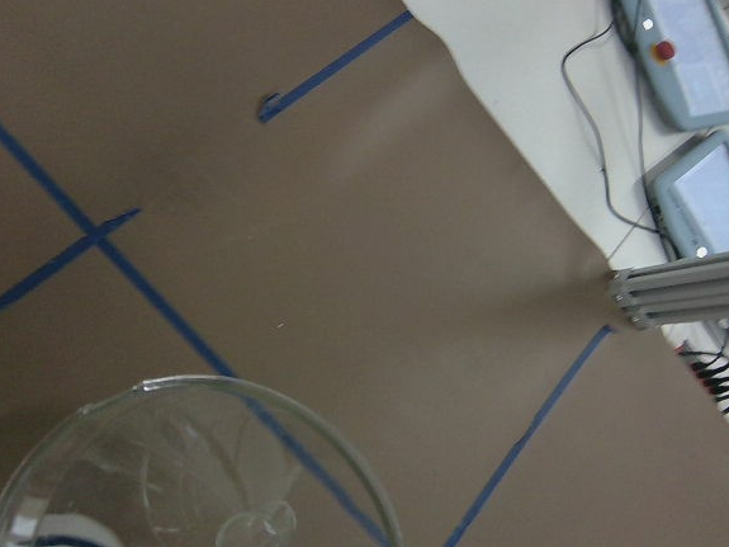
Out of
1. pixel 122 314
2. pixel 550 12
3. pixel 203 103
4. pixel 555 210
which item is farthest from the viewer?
pixel 550 12

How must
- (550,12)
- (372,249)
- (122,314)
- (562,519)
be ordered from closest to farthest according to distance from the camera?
(122,314) < (372,249) < (562,519) < (550,12)

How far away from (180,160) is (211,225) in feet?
0.195

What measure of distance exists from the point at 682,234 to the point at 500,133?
398 millimetres

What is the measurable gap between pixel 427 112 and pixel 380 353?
25.2cm

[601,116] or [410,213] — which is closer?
[410,213]

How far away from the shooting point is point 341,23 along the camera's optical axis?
0.578m

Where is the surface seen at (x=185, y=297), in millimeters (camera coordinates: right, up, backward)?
(-144, -19, -475)

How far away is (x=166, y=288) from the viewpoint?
47.0cm

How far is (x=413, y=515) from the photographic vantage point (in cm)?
52.7

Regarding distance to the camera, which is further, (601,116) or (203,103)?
(601,116)

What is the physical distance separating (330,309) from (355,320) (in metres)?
0.026

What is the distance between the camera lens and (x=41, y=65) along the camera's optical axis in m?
0.457

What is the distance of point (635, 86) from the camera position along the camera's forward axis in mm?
928

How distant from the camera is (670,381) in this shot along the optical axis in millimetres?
685

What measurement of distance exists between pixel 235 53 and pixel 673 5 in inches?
30.80

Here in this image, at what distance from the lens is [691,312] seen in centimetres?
58.4

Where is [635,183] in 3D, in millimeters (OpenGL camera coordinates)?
(408, 135, -888)

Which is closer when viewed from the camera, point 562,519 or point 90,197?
point 90,197

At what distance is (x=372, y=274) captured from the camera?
54.7 centimetres

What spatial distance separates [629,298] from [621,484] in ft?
0.648

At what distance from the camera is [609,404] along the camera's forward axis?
64.1 cm

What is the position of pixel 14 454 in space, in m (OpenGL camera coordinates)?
(-0.245, -0.127, -0.410)
